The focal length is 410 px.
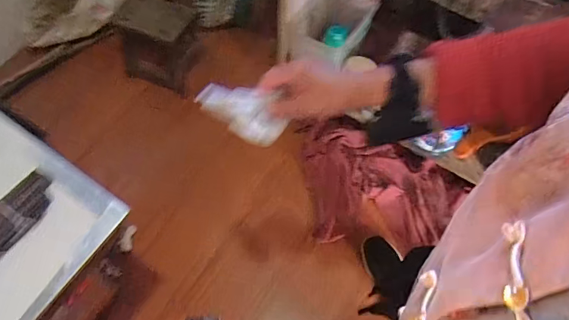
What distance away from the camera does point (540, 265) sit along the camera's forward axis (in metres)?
0.209

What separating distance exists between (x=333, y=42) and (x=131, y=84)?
0.759 meters

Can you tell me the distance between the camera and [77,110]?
4.771 feet

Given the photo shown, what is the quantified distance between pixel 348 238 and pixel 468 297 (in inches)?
40.60

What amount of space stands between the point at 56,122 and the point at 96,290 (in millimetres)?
673

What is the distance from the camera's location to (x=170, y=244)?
132.7 centimetres

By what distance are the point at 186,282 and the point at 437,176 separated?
83.5 cm

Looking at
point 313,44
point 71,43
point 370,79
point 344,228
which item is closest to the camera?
point 370,79

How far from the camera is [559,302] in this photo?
7.78 inches

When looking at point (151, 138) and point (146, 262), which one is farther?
point (151, 138)

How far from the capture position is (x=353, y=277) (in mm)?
1209

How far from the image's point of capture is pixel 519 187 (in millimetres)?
253

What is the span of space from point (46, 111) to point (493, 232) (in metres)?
1.543

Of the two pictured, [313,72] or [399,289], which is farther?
[399,289]

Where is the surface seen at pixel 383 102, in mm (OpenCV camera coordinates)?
(102, -61, 452)

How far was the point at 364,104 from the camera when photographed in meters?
0.455

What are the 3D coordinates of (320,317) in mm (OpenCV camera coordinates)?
(94, 436, 1159)

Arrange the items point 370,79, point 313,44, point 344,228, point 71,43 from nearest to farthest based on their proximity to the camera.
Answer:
1. point 370,79
2. point 313,44
3. point 344,228
4. point 71,43

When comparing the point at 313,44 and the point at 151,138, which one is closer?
the point at 313,44

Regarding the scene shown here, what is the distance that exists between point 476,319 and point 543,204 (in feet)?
0.236

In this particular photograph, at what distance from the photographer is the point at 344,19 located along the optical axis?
4.596 feet

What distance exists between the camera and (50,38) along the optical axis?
60.91 inches

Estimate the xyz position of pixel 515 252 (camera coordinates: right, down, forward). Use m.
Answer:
(0.115, 0.047, 0.223)
